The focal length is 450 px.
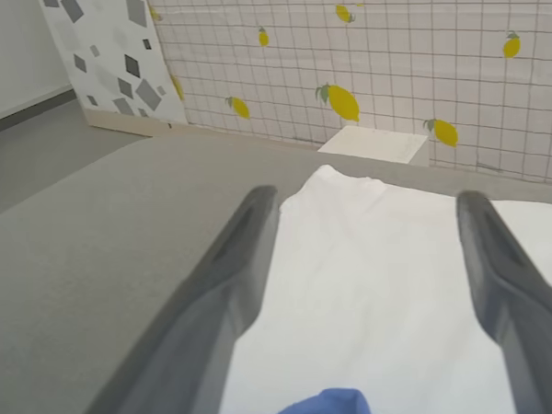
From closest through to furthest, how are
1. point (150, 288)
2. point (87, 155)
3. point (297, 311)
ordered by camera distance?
point (297, 311)
point (150, 288)
point (87, 155)

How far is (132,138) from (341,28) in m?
0.980

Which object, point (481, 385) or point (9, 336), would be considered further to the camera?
point (9, 336)

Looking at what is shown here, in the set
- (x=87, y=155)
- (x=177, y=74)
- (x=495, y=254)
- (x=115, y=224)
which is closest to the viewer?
(x=495, y=254)

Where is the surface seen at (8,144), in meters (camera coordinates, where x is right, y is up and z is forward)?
(-1.025, 0.247, 1.914)

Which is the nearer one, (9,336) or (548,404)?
(548,404)

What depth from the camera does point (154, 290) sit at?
384 millimetres

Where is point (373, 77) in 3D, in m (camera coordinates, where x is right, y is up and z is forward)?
(0.218, 0.287, 0.973)

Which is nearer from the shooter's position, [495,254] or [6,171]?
[495,254]

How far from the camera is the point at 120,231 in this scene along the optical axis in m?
0.468

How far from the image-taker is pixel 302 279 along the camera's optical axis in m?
0.352

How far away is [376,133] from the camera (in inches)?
40.74

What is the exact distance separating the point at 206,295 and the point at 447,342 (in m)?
0.240

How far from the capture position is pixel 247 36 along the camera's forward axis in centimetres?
112.4

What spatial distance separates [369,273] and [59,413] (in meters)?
0.218

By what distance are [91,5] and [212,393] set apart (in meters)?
1.573

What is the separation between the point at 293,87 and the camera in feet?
3.699

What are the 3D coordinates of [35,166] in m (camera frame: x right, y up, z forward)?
(-0.809, 0.145, 1.679)

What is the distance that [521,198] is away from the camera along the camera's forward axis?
0.397 meters

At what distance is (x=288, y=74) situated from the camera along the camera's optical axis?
111.7 centimetres

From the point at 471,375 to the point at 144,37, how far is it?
1335 millimetres

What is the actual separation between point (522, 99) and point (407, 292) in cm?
67.3

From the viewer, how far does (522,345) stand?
67mm
